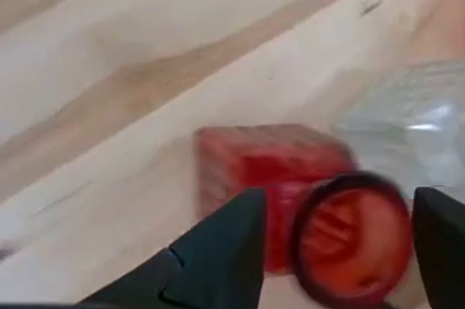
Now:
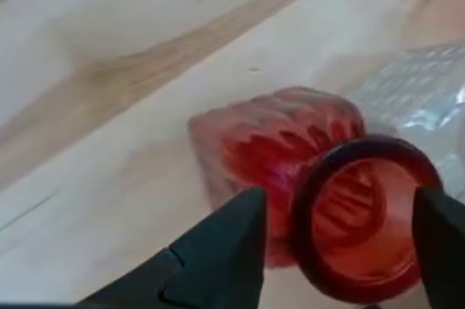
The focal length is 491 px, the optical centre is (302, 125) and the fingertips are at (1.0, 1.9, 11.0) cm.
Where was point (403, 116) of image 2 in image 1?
[407, 120]
